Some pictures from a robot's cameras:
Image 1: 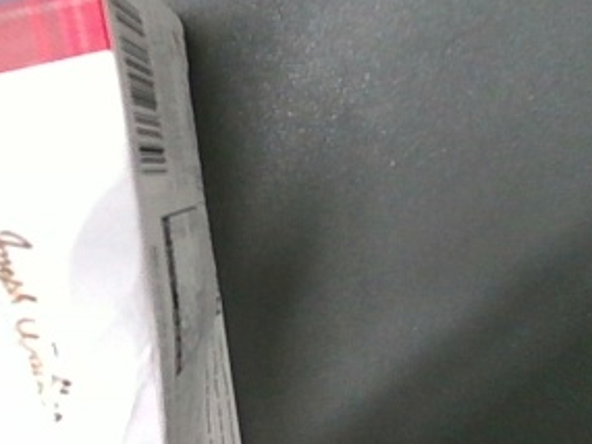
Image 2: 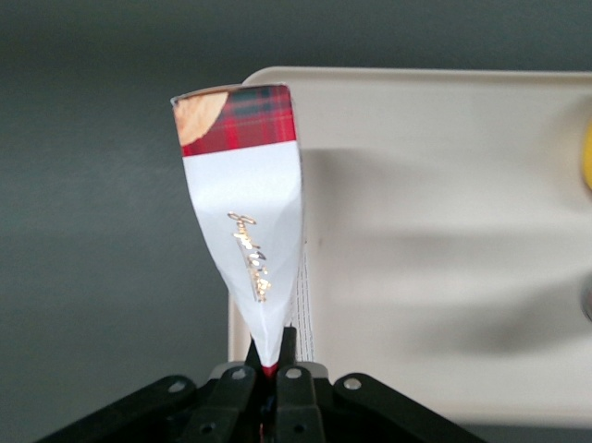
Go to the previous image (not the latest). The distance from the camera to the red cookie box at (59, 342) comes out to 126 mm.
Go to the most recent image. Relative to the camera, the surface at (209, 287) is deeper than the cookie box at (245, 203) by 167 mm.
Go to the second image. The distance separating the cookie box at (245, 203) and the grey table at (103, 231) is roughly 217 mm.
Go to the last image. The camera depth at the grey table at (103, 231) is 287 mm.
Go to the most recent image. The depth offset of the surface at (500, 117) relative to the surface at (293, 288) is 147 mm.
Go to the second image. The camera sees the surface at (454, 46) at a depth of 273 mm.
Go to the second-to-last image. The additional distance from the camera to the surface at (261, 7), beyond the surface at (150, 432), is 74 mm.
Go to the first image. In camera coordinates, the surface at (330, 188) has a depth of 207 mm.
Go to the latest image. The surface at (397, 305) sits 283 mm from the camera.
